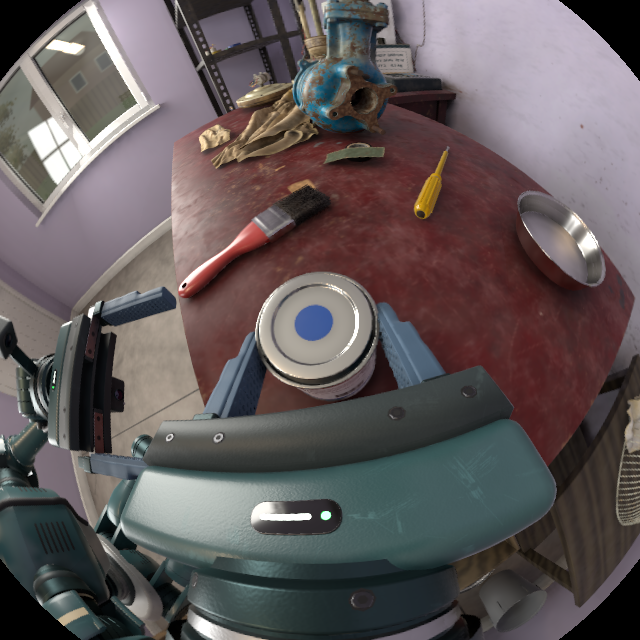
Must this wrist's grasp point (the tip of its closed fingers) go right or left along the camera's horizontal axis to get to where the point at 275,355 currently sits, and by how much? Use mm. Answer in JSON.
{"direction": "left", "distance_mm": 24}

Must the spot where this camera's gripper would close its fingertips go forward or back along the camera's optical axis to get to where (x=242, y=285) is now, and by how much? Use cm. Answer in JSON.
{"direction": "forward", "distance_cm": 10.6}

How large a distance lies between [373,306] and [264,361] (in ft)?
0.23

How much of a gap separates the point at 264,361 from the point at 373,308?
69mm

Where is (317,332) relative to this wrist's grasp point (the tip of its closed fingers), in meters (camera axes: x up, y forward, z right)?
(0.000, -0.021, -0.001)

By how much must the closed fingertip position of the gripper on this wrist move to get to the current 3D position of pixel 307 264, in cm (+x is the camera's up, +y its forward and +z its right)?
(6.7, 10.1, -1.3)

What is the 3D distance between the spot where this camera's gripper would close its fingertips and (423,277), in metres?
0.13

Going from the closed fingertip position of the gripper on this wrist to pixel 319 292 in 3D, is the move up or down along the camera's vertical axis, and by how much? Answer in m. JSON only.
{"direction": "up", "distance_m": 0.023}

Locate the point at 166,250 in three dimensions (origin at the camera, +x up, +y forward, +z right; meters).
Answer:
(0.537, 1.545, -1.186)

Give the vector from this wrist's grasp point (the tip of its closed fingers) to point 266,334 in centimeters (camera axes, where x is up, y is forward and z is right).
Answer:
(-0.1, -1.7, -3.0)

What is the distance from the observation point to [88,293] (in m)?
1.55

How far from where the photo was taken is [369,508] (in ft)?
0.12

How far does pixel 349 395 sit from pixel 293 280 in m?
0.10

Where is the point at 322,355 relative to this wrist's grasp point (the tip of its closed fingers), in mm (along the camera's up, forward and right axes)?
(-12, -26, 2)

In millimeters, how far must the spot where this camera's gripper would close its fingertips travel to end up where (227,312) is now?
139

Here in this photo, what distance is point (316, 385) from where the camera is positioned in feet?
0.40

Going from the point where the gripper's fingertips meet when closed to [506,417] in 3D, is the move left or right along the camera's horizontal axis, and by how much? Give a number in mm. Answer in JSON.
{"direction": "right", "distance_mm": 48}

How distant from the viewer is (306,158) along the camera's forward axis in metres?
0.35

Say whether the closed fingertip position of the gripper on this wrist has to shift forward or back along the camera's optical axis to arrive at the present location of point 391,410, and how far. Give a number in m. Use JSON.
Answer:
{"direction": "back", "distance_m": 0.096}

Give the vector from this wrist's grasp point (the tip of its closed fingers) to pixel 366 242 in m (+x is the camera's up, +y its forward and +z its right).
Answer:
(0.092, 0.099, 0.052)
